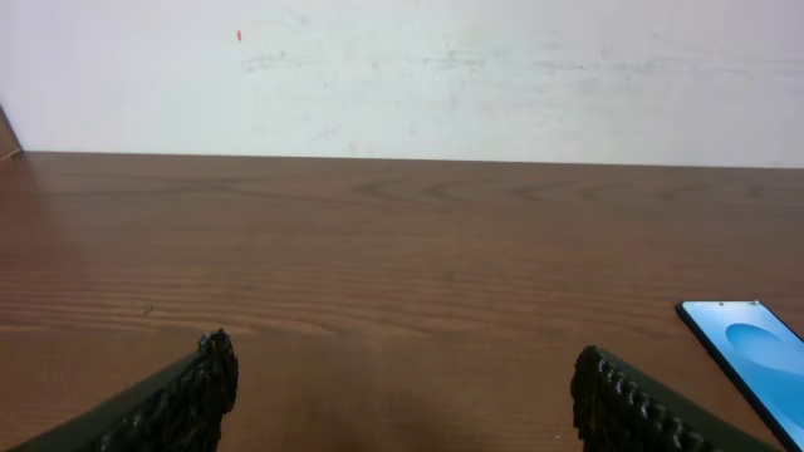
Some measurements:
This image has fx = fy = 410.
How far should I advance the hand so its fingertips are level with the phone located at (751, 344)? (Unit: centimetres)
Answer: about 16.4 centimetres
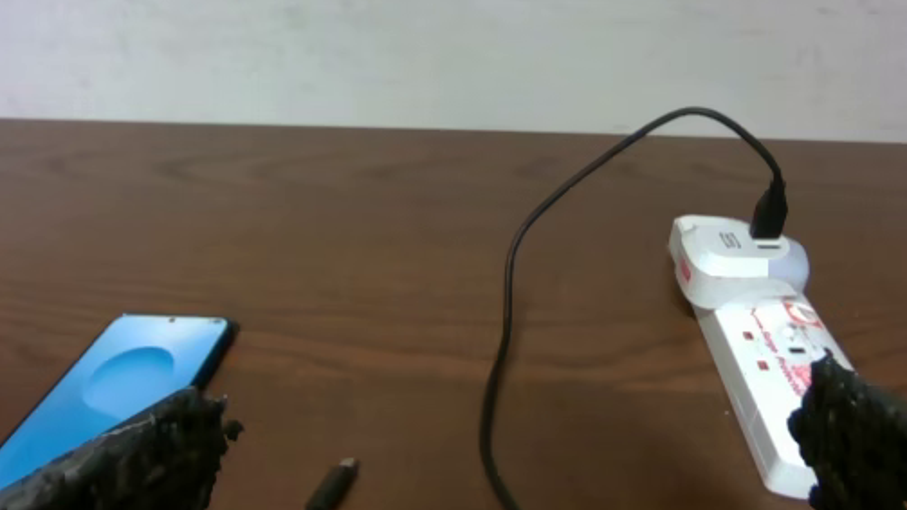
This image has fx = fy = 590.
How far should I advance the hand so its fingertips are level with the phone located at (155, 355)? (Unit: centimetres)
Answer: about 18.6 centimetres
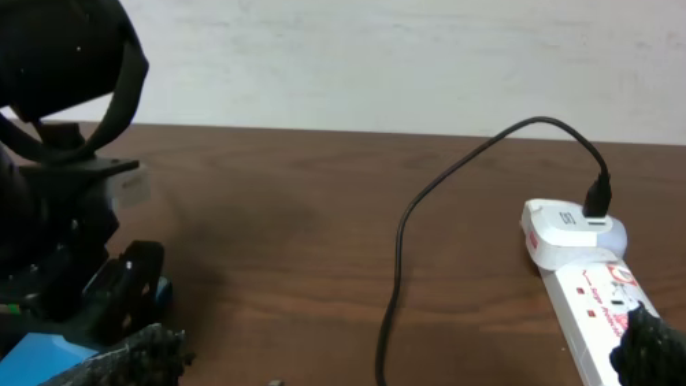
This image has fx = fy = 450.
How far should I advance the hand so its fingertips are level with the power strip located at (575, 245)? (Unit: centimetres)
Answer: about 21.3 centimetres
